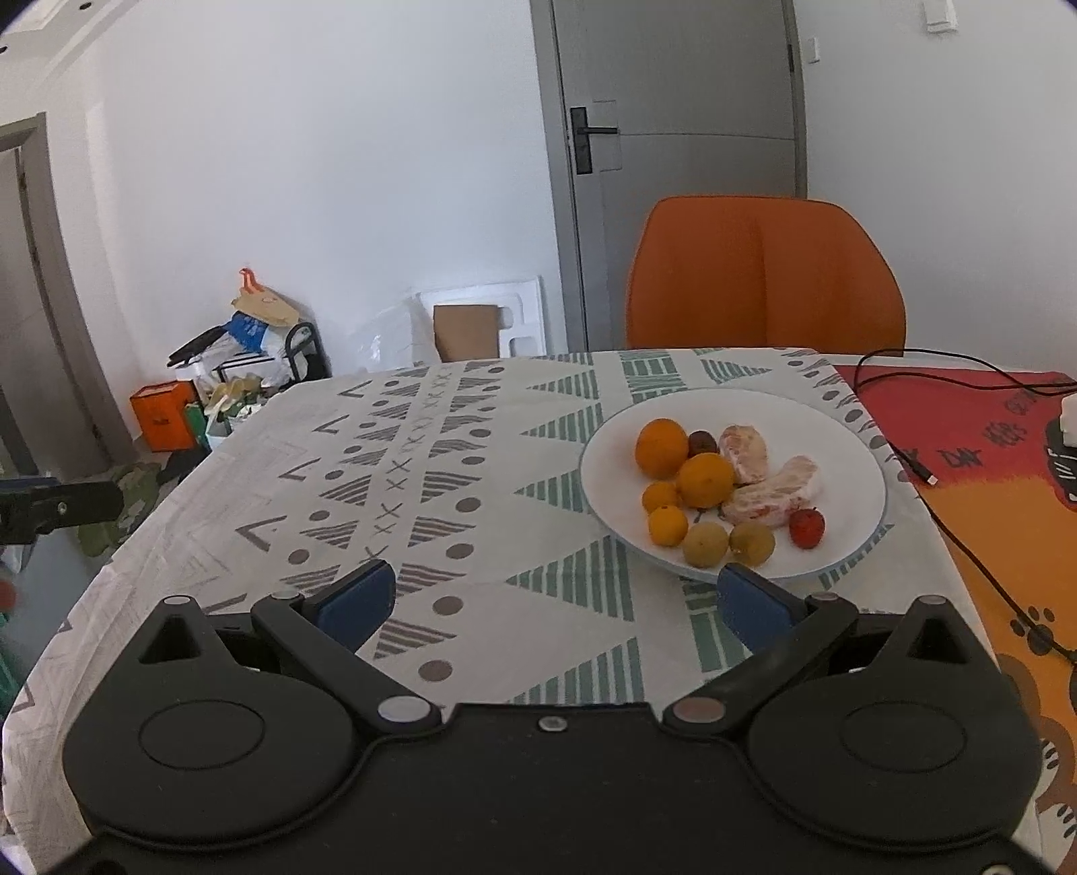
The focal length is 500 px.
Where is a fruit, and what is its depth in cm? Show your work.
Location: (704, 480)
Opposite edges: (677, 492), (733, 470)
Span in the image = sqrt((733 - 677)**2 + (492 - 470)**2) = 60 px
True span ~ 4.0 cm
Distance = focal length * true span / span in the image = 500 * 4.0 / 60 = 33.3 cm
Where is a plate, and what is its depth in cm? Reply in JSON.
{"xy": [855, 471], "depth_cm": 30.2}
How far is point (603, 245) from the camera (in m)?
1.63
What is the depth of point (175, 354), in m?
1.69
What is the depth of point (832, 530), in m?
0.28
